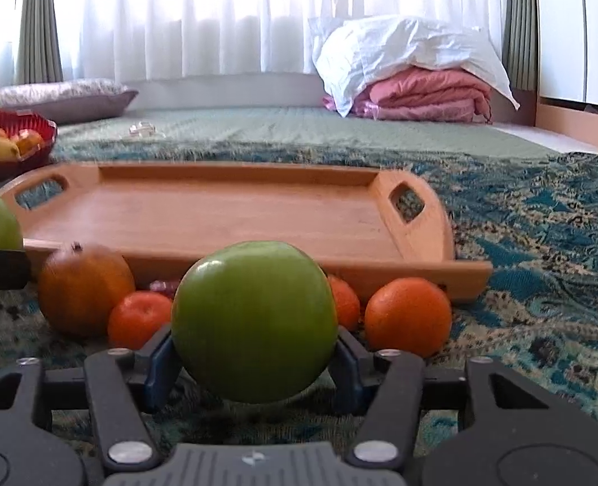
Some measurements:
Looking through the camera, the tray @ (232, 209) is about 365 mm away.
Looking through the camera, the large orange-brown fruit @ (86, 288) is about 177 mm away.
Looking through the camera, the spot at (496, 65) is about 1415 mm away.
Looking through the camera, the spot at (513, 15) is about 1546 mm away.
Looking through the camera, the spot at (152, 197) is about 397 mm away.
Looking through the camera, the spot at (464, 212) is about 394 mm away.
